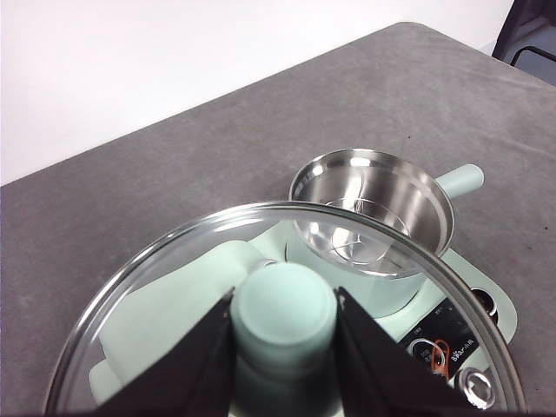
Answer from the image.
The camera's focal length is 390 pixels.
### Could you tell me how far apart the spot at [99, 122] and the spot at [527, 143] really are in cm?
approx 70.0cm

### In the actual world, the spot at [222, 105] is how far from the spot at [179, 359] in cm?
~66.4cm

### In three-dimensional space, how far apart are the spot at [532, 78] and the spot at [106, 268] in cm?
The distance is about 86.8cm.

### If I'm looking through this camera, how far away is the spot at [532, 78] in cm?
Roughly 81.5cm from the viewpoint.

